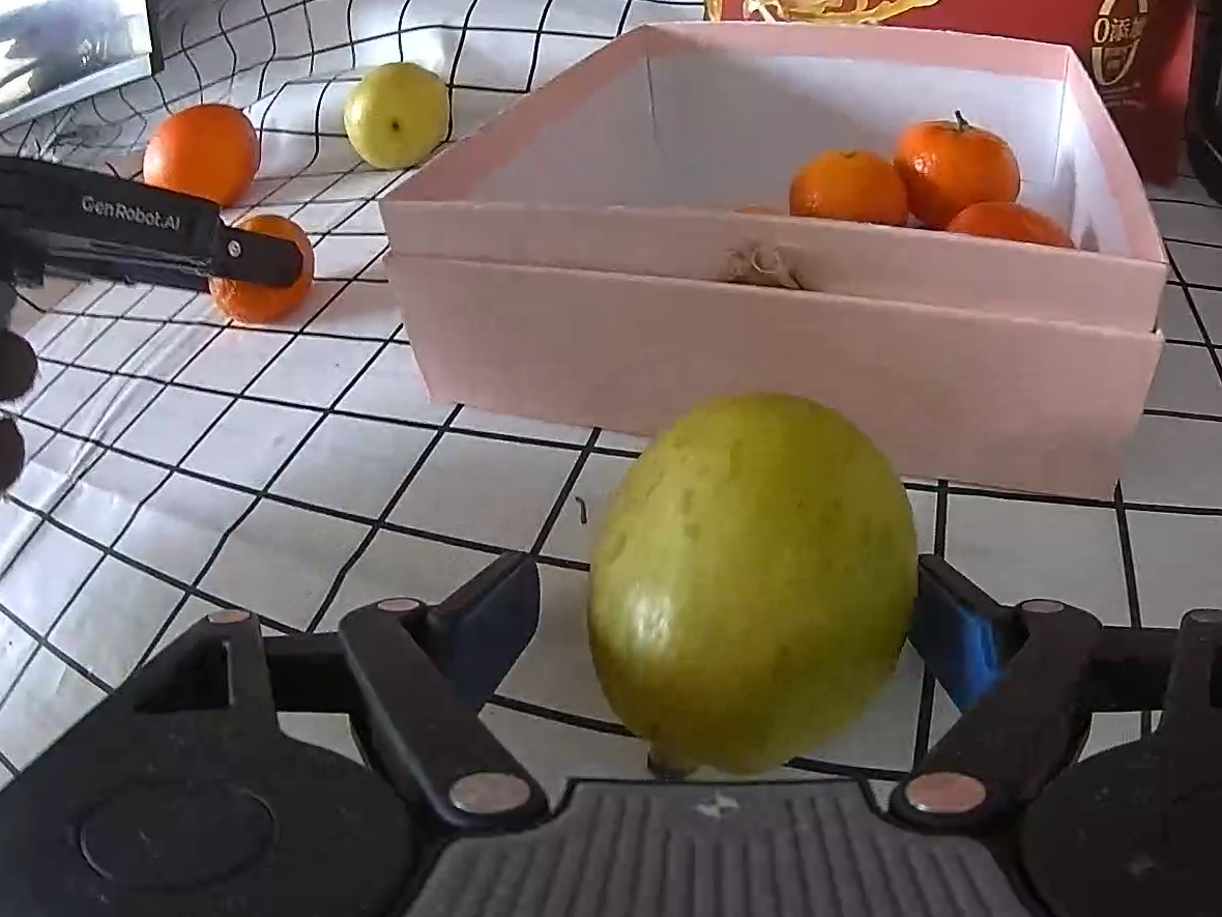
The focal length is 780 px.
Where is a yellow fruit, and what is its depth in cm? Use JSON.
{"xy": [752, 571], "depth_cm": 10.2}
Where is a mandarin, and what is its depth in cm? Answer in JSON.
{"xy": [954, 164], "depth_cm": 25.9}
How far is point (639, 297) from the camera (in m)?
0.180
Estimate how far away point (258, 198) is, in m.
0.401
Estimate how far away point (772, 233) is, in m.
0.164
